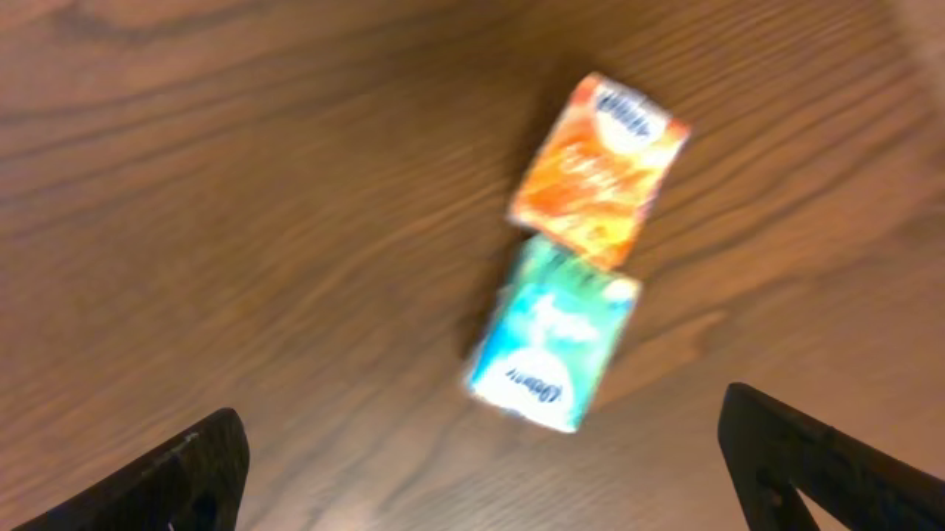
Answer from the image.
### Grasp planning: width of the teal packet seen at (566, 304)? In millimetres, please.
The teal packet seen at (566, 304): about 54mm.

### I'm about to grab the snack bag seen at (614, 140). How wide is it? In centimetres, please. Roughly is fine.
I'd say 5cm.

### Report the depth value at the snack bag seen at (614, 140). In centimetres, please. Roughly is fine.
I'd say 21cm.

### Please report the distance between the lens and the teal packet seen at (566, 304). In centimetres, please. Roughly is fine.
Maybe 21cm.

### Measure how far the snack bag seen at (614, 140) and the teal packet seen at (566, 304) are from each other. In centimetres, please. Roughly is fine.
About 7cm, straight-line.

